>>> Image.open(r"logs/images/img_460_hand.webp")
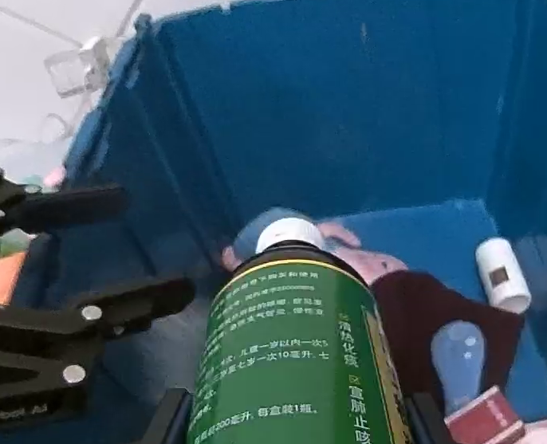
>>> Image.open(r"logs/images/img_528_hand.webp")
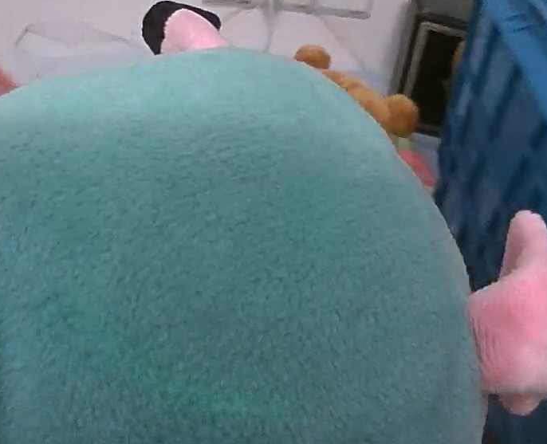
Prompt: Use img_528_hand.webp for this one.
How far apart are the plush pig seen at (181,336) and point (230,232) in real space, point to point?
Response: 1.6 cm

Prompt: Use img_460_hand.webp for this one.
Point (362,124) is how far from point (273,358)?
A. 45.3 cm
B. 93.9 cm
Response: A

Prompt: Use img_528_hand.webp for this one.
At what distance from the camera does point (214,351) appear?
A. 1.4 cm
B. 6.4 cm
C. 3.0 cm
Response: B

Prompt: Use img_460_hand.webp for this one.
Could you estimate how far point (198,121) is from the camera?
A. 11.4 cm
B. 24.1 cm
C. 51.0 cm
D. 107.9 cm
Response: C

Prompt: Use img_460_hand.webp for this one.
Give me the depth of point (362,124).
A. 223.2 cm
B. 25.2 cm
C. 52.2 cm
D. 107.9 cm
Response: C

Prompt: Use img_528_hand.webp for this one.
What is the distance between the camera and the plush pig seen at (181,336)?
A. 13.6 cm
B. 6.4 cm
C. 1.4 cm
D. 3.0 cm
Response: B

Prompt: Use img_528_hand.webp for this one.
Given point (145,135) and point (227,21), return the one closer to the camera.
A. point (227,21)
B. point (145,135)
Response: B

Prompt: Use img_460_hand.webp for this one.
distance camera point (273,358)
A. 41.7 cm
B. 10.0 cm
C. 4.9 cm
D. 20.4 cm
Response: B

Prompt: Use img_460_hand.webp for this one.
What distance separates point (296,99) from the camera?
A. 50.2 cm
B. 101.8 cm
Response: A

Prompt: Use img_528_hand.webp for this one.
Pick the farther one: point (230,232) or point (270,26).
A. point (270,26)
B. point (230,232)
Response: A

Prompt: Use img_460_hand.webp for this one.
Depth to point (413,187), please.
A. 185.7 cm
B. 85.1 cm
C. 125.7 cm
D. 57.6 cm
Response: D

